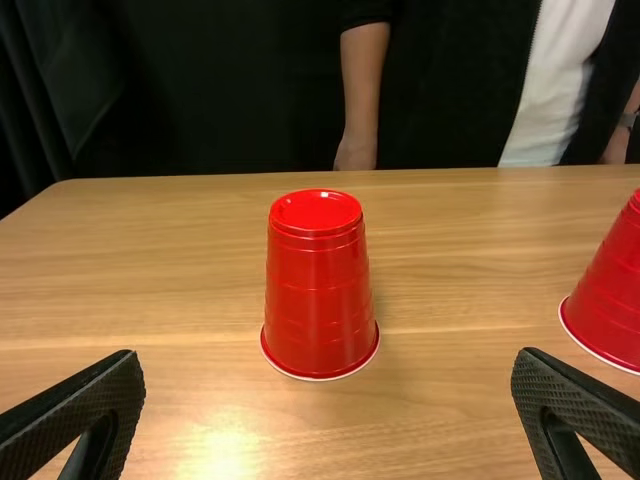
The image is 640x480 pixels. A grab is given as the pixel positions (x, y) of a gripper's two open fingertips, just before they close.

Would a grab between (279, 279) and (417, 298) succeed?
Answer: No

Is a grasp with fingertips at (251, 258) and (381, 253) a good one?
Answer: Yes

